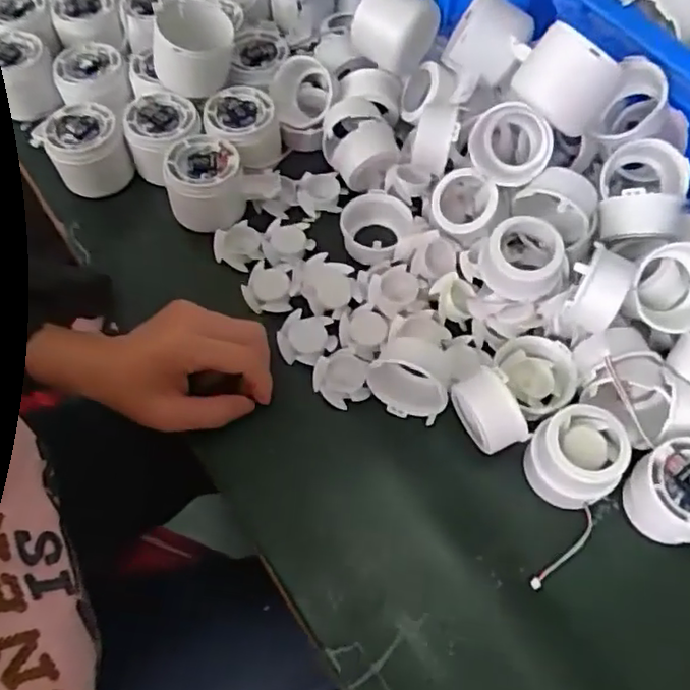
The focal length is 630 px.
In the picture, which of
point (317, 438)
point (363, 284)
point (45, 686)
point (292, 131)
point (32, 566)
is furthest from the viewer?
point (292, 131)

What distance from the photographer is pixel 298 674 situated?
53.9 cm

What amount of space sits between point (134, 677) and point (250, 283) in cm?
34.1

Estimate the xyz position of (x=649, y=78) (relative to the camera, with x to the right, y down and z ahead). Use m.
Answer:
(0.203, -0.178, 0.420)

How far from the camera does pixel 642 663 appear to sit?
36.0 centimetres

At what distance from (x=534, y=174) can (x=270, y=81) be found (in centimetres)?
22.5

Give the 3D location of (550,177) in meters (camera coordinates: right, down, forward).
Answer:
(0.140, -0.114, 0.430)

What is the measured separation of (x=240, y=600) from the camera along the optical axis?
553 millimetres

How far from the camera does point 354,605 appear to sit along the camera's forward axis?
374 mm

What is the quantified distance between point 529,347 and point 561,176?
118 mm

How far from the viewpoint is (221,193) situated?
1.491 ft

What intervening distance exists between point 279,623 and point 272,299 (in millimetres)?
291

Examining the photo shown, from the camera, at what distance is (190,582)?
565mm

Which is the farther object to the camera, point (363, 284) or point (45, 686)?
point (363, 284)

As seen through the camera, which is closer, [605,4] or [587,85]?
[587,85]

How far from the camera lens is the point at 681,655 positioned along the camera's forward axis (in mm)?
359

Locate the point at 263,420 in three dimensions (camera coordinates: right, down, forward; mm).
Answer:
(-55, 51, 423)

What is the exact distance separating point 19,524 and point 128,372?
0.372 feet

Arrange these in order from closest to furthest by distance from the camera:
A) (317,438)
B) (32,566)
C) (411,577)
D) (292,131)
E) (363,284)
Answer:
(32,566) < (411,577) < (317,438) < (363,284) < (292,131)

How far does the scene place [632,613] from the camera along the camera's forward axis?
372mm

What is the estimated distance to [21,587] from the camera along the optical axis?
0.945 ft

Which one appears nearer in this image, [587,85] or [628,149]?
[587,85]

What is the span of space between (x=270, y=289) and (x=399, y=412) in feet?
0.41
